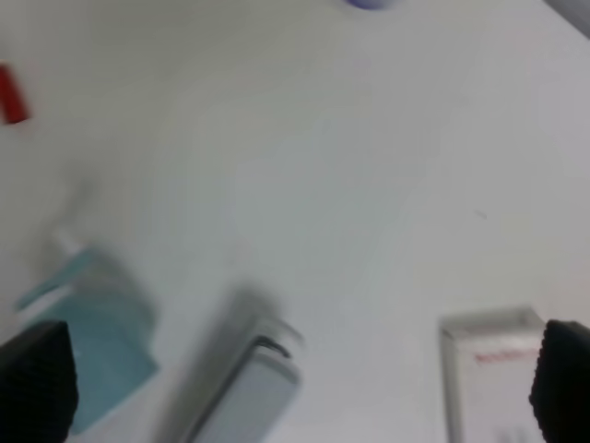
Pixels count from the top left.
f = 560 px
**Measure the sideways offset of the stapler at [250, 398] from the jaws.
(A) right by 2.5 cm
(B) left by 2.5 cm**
B

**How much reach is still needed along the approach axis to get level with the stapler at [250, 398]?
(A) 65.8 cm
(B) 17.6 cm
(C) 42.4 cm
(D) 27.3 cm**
B

